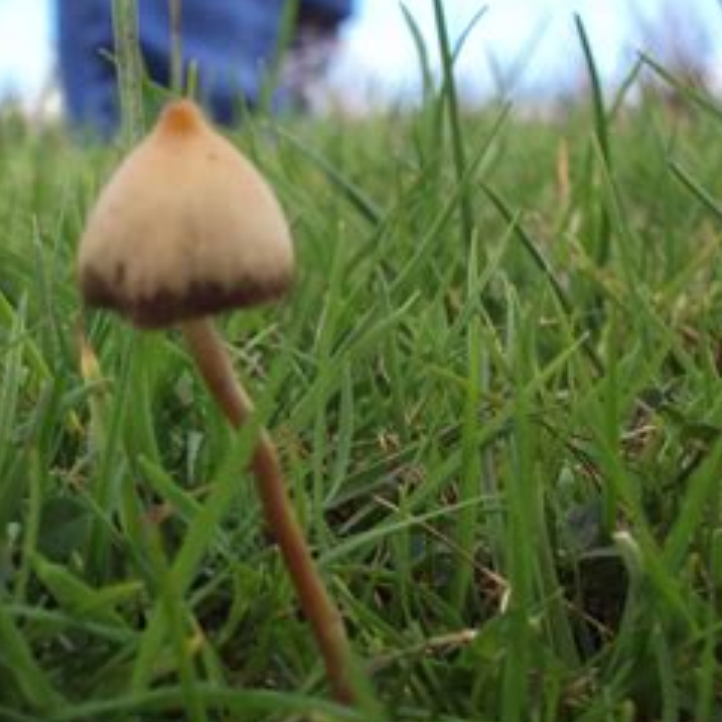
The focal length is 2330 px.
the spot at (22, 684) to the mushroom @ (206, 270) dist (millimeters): 31
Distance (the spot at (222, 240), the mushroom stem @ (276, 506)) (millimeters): 20
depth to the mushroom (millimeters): 146
